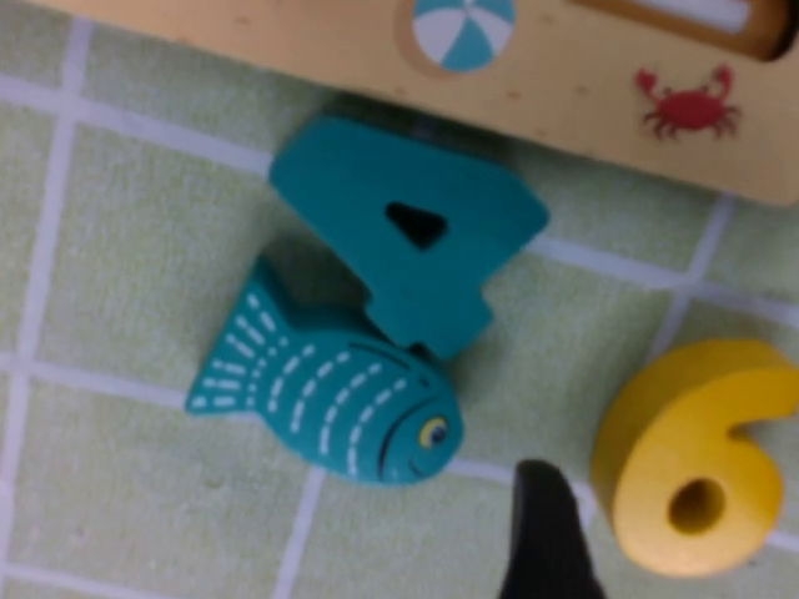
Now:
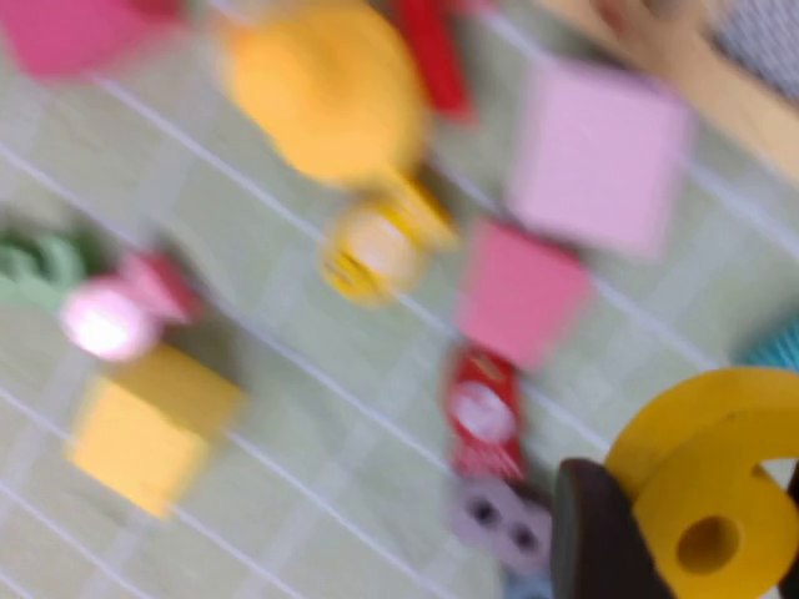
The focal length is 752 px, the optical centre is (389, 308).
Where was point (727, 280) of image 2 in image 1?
[169, 227]
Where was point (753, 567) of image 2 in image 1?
moved
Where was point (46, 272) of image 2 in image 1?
out of view
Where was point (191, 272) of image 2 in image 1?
out of view
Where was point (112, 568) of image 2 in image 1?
out of view
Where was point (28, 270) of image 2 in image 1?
out of view
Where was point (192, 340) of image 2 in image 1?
out of view
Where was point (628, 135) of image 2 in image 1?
out of view
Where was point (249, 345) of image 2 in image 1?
out of view
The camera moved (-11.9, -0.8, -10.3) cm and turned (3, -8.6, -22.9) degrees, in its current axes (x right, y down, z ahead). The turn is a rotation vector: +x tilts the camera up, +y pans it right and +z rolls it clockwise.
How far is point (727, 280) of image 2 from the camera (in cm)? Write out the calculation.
Same point in image 1: (169, 227)
Lens distortion: small
Corrected for the turn = (169, 227) rotated by (-3, 8.6, 22.9) degrees = (324, 213)
Parallax in x = 324 - 727 = -403 px
Pixels from centre = 324 - 389 = -65 px
Depth = (focal length * move right - pixels from centre * move ahead) / parallax = (752 * (-11.9) - (-65) * (-10.3)) / (-403) = (-8948.8 - 669.5) / (-403) = -9618.3 / (-403) = 23.9 cm
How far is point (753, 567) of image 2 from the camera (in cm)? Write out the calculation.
Same point in image 1: it moved, so can't triangulate
Depth by eye ≈ 11.4 cm
